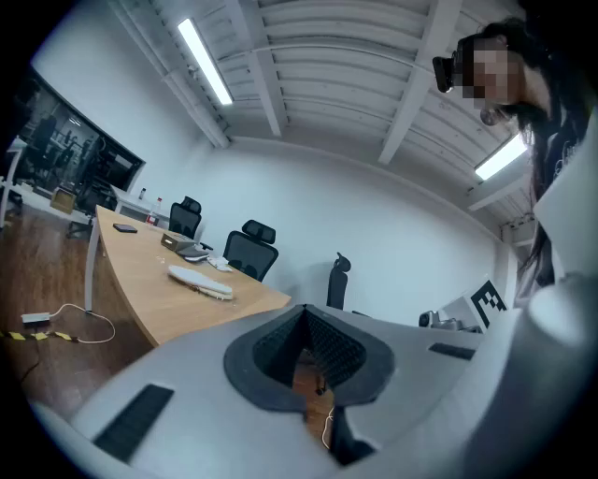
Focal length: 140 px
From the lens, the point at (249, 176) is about 2.12 m away.
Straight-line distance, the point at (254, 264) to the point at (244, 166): 1.77 m.
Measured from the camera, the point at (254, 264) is 1.34 m away.
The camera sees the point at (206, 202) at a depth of 2.13 m.
